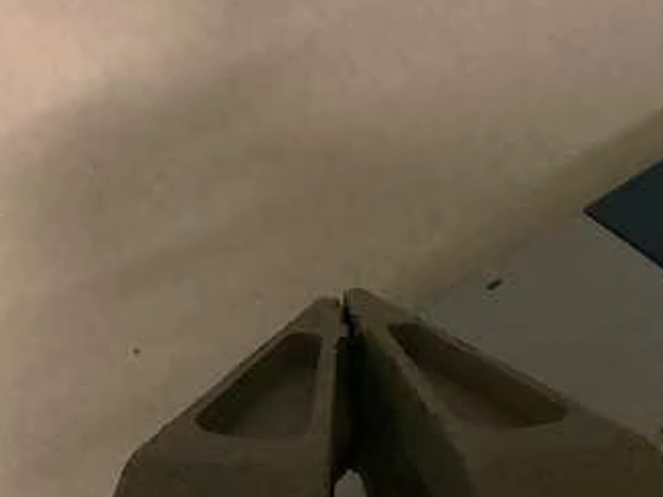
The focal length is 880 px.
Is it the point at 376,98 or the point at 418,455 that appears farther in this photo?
the point at 376,98

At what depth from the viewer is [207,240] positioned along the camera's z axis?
0.192m

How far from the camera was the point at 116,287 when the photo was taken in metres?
0.193

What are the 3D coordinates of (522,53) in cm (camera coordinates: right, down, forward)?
(4.0, -4.2, 18.7)

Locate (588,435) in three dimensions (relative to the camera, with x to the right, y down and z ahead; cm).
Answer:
(2.5, 1.8, 9.0)

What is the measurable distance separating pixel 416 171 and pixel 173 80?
5.6 cm

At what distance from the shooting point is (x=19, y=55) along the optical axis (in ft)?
0.573

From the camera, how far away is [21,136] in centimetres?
18.0

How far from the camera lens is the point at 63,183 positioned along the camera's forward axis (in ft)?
0.604

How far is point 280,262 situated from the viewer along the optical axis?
19.6 cm

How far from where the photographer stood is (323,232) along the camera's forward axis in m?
0.195

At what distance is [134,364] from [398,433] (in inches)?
4.22

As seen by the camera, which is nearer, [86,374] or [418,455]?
[418,455]

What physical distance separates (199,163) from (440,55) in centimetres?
5.6

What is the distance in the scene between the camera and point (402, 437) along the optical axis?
0.105 metres

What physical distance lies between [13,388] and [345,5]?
11.3 cm

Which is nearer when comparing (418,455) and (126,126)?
(418,455)

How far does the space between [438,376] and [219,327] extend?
98mm

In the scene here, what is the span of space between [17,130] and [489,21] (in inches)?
4.01

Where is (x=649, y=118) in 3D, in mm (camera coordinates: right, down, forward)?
(70, -29, 195)

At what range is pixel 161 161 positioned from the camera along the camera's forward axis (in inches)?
7.29
